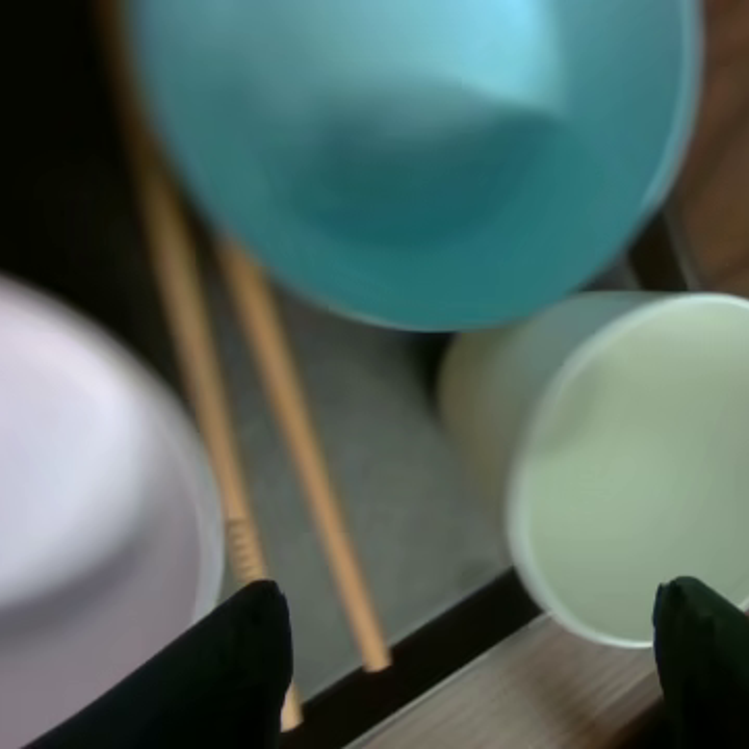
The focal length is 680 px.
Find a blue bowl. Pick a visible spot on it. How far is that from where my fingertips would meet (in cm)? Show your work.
Where the fingertips would meet: pixel (460, 615), depth ≈ 9.5 cm
Blue bowl: pixel (427, 144), depth ≈ 18.6 cm
Ahead = object depth - fingertip depth = 18.6 - 9.5 = 9.1 cm
Right of the fingertips ≈ -1.0 cm
Down from the fingertips ≈ -9.8 cm
Distance = sqrt(ahead^2 + right^2 + down^2) = sqrt(9.1^2 + (-1.0)^2 + (-9.8)^2) = 13.4 cm
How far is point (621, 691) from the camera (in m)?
0.256
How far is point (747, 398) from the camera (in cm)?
15.9
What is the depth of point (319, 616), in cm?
20.9
